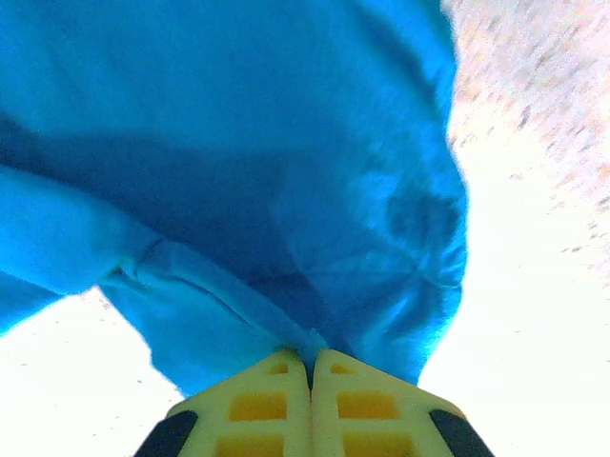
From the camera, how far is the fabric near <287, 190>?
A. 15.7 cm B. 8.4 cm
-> A
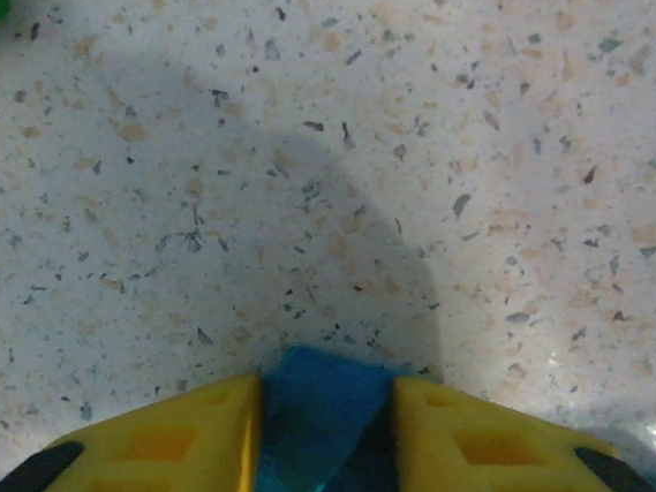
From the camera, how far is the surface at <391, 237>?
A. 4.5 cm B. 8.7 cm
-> B
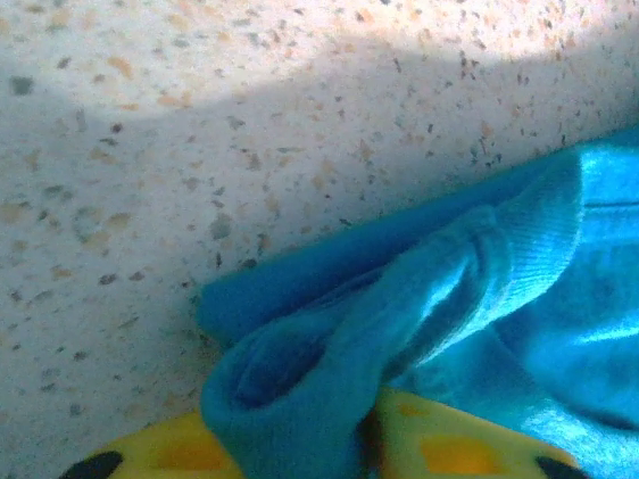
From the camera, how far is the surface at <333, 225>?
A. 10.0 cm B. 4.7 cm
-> A
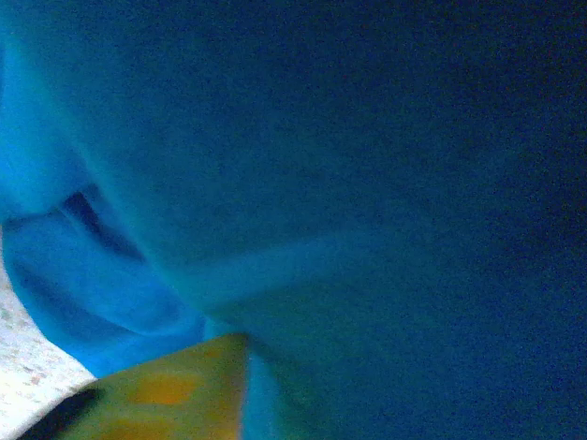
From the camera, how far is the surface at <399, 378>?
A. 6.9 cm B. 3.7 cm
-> A
